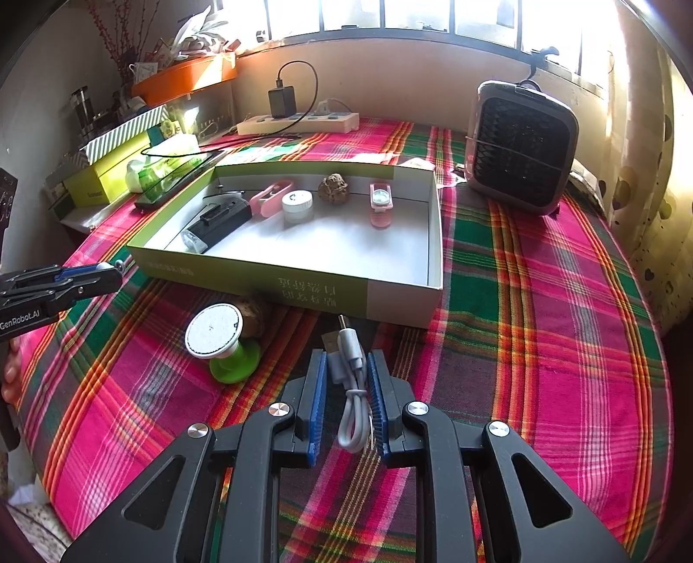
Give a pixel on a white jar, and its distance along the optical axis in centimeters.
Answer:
(297, 203), 21.6 centimeters

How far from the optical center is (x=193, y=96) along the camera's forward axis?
42.2 cm

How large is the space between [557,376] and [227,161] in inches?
18.63

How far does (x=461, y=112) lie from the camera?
1.412 feet

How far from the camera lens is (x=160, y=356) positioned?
143 mm

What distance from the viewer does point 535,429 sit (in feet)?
0.338

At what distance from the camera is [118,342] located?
0.149 metres

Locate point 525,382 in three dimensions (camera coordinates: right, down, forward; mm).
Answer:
(106, 58, 123)

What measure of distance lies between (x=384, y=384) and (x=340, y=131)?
1.461 feet

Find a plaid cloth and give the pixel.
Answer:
[542, 303]

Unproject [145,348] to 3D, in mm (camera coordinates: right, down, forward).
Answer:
(-143, 46, 147)

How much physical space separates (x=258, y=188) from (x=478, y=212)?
0.769ft

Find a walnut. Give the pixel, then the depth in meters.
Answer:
(333, 187), 0.225 meters

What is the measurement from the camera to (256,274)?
0.492 ft

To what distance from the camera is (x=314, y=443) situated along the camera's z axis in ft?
0.230

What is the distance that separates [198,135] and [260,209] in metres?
0.469

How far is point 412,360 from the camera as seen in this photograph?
0.461 feet

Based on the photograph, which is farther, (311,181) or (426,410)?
(311,181)

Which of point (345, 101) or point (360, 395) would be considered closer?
point (360, 395)

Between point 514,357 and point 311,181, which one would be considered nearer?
point 514,357

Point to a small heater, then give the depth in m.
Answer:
(522, 147), 0.194 m

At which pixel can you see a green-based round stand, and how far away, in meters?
(220, 340), 0.115 meters

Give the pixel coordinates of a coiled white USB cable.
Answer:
[351, 381]
